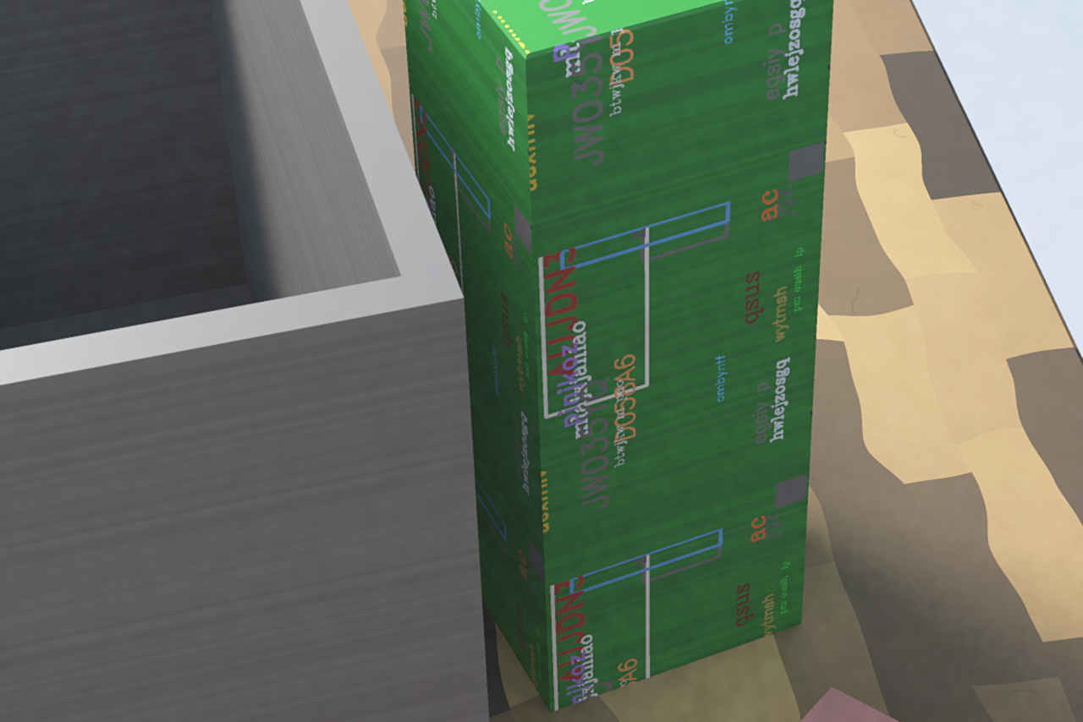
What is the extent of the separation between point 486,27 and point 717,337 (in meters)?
0.102

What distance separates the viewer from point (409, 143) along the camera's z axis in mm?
881

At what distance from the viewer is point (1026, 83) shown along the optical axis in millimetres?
2242

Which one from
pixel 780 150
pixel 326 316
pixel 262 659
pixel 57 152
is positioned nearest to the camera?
pixel 326 316

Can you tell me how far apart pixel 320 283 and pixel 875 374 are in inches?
9.14

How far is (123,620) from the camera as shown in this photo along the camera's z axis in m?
0.494

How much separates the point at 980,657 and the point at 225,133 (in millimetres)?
270

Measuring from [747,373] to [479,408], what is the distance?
0.232 ft

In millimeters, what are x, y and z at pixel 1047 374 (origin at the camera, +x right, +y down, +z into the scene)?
(150, 4, 782)

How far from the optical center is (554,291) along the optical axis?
1.956ft

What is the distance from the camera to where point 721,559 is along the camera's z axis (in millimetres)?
676

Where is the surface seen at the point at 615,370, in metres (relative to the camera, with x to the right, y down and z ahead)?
(0.017, 0.002, 0.620)

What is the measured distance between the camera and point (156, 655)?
50.2 cm

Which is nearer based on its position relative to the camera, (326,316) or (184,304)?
(326,316)

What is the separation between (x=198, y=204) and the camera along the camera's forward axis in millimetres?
797

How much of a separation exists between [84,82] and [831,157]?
251 millimetres

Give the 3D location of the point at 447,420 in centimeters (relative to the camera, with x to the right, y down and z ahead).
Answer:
(-1.7, 1.1, 48.4)

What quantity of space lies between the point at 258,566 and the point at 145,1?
29.6 centimetres

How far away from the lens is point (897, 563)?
0.724 m

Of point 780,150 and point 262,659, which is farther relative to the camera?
point 780,150

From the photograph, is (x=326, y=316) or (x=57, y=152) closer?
(x=326, y=316)

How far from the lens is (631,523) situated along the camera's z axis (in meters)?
0.654

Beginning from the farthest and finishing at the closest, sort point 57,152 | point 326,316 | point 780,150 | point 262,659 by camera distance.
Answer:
point 57,152
point 780,150
point 262,659
point 326,316
